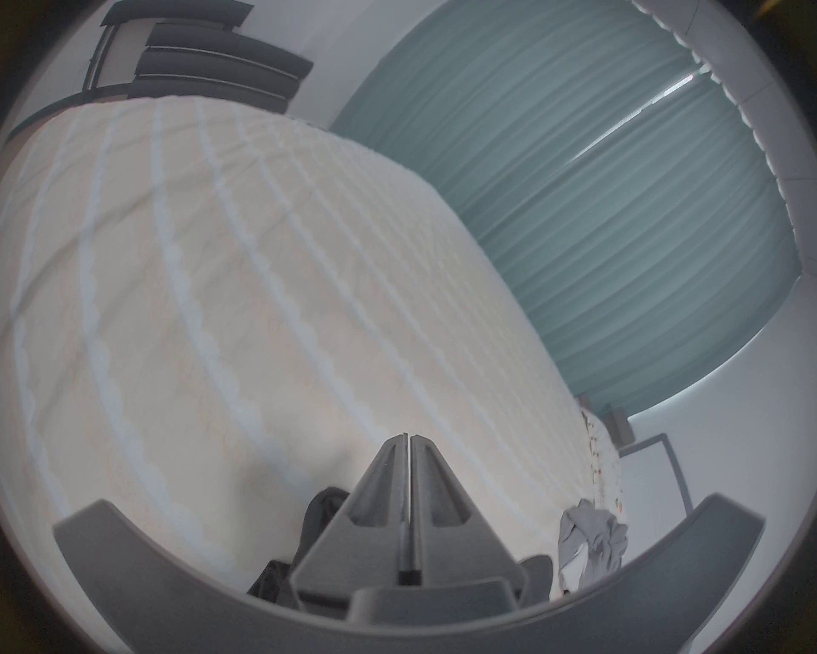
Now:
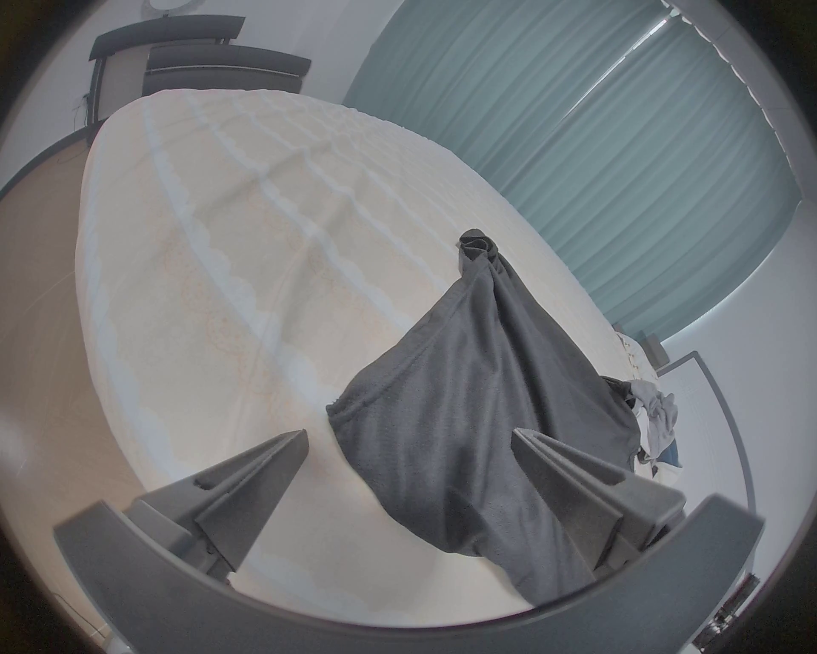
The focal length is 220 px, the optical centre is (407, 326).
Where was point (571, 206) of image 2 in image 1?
[554, 266]
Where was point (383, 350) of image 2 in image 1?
out of view
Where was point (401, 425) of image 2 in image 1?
out of view
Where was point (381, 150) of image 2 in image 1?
[267, 186]
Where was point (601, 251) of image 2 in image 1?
[579, 318]
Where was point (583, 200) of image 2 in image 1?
[568, 261]
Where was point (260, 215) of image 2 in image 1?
out of view
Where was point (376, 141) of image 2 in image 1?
[275, 170]
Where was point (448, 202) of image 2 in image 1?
[335, 283]
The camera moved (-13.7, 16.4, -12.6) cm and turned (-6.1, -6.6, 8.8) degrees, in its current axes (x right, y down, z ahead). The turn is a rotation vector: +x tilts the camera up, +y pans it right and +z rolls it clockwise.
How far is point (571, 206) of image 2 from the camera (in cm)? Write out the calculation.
Match in image 1: (554, 266)
Lens distortion: too large to triangulate
Depth by eye ≈ 110.5 cm
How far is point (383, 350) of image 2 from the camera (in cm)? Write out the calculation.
Match in image 1: out of view, so can't triangulate
Depth by eye ≈ 13.2 cm
